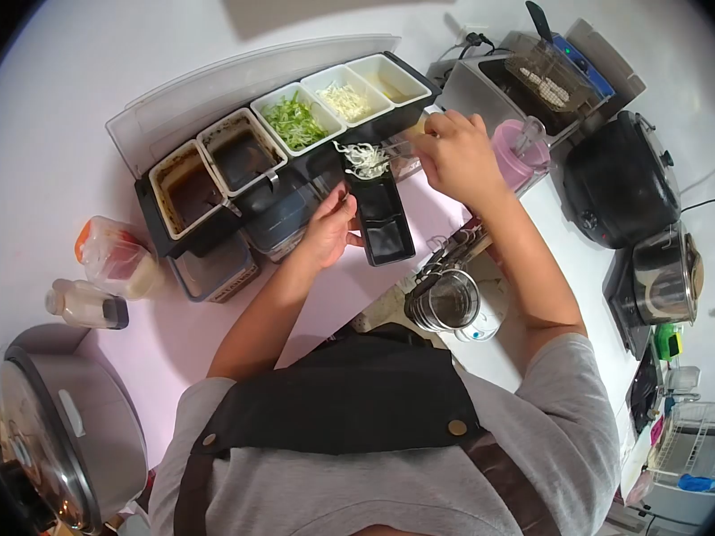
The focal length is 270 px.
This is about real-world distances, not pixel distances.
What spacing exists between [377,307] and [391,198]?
1.004 m

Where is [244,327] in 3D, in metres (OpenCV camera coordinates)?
(-0.145, 0.075, 0.323)

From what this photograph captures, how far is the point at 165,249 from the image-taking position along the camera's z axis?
27.5 cm

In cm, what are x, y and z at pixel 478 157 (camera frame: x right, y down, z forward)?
(12.3, -11.4, 24.6)

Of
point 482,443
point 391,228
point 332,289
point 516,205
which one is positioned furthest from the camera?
point 332,289

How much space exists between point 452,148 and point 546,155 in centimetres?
31.6

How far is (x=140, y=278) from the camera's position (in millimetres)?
348

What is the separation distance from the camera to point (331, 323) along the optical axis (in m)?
0.474

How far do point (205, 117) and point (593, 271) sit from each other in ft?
2.995

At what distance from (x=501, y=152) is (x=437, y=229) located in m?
0.207

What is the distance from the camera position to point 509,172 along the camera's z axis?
0.416 metres

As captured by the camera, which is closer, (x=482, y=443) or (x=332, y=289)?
(x=482, y=443)

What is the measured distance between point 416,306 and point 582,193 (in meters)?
0.518

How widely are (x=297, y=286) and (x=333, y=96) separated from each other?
31.0 cm

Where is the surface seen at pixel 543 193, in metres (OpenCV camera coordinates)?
(0.490, -0.198, 0.582)

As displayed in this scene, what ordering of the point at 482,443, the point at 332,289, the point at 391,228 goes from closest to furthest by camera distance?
the point at 482,443 → the point at 391,228 → the point at 332,289

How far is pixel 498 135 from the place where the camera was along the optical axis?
0.383 meters

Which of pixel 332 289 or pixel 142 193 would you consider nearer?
pixel 142 193

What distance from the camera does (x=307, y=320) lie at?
0.471 m

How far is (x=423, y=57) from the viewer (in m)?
0.506

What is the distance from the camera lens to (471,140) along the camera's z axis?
24.7 centimetres

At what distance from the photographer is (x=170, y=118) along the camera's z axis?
0.843 ft
